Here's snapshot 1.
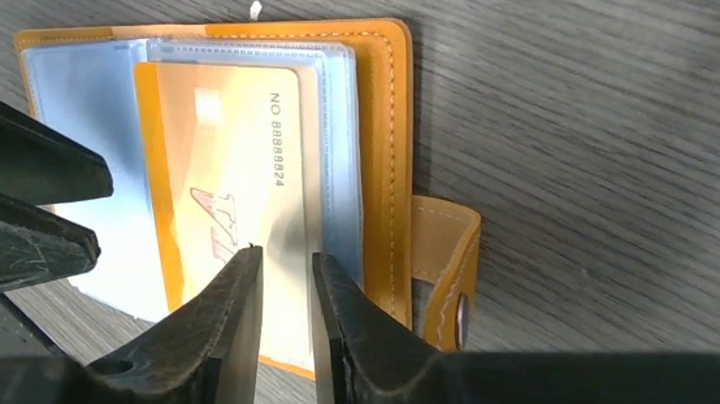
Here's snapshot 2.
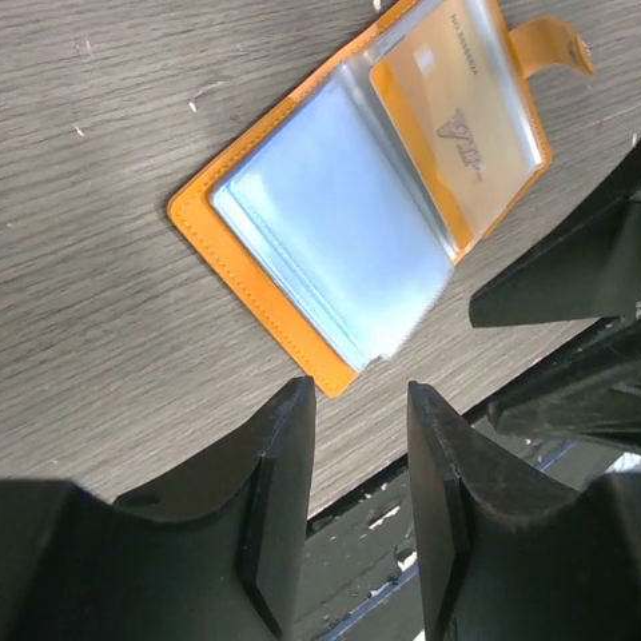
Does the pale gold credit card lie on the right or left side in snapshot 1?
Left
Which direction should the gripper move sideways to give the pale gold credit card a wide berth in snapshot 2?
Left
